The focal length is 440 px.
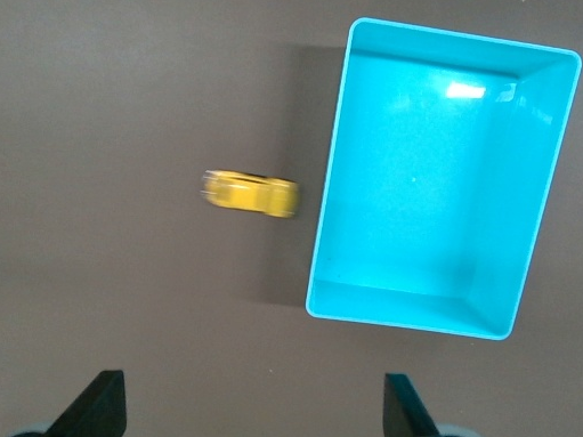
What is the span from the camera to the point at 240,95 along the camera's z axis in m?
0.55

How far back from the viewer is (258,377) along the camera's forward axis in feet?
2.05

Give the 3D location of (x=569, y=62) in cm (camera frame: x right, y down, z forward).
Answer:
(28.4, -15.9, 45.0)

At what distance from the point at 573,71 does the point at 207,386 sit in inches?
23.20

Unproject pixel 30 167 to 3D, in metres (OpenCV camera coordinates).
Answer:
(-0.336, -0.066, 0.562)

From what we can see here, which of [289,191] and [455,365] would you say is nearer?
[289,191]

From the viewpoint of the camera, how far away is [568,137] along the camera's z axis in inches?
22.26

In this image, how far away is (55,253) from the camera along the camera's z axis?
0.58 metres

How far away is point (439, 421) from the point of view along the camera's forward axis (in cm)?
64.2

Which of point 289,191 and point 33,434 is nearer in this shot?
point 33,434

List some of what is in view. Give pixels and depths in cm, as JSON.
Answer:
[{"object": "turquoise bin", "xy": [434, 187], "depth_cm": 57.6}, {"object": "yellow beetle car", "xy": [251, 193], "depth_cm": 54.6}]

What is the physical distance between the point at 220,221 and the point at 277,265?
0.10 meters

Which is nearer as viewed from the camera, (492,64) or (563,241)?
(492,64)

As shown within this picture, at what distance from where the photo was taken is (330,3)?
1.741ft

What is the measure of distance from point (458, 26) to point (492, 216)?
238 mm

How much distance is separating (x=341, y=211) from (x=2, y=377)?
53.4 cm

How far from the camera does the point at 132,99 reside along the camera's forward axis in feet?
1.80

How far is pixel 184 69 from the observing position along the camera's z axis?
54.3 cm
